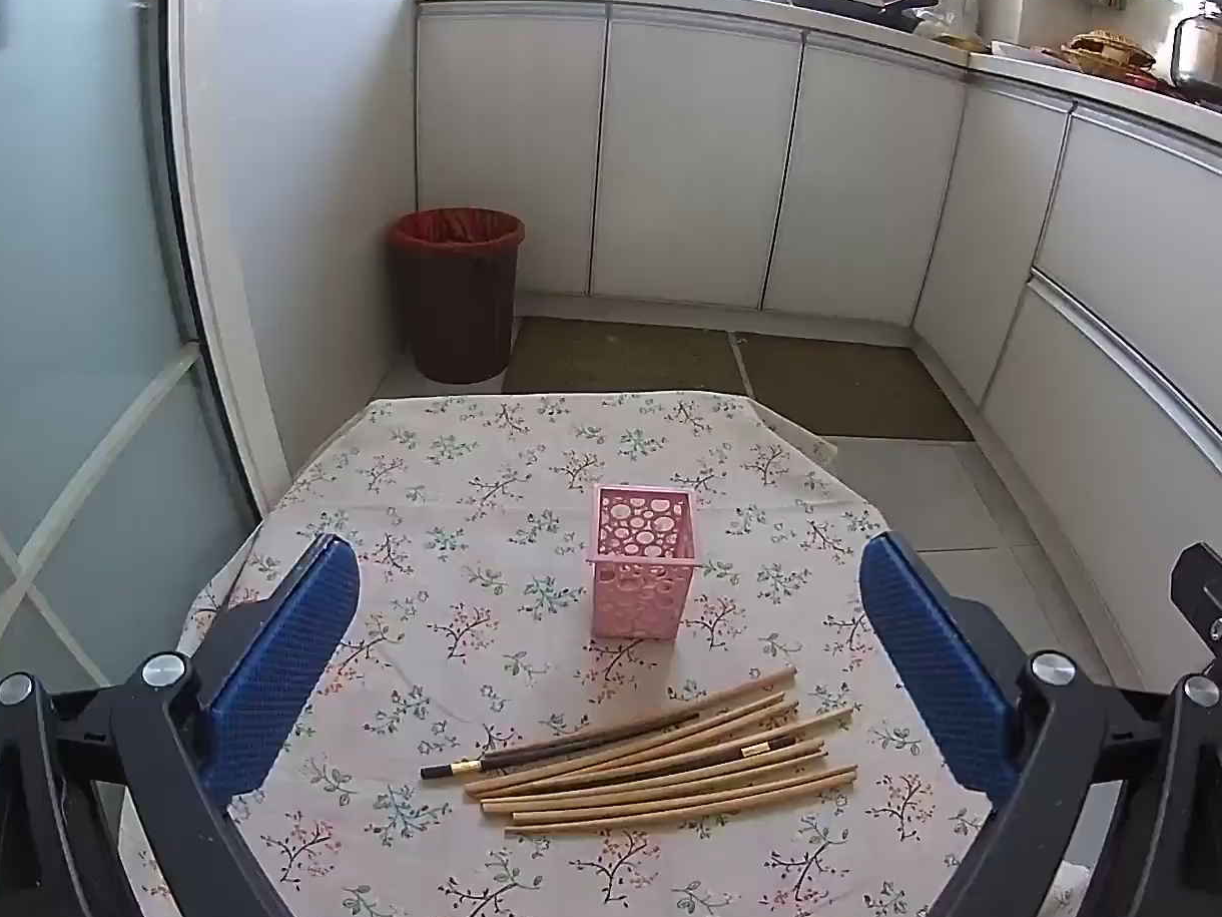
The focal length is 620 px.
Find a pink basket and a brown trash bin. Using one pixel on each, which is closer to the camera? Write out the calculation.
Pink basket: at (626, 592), depth ≈ 42.4 cm
Brown trash bin: at (454, 258), depth ≈ 106.7 cm
Comparison: 42.4 < 106.7
Closer: pink basket
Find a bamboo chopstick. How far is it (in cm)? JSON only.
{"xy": [793, 788], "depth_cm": 33.7}
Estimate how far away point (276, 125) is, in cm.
67.6
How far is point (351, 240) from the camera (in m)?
0.978
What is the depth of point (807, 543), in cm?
55.4
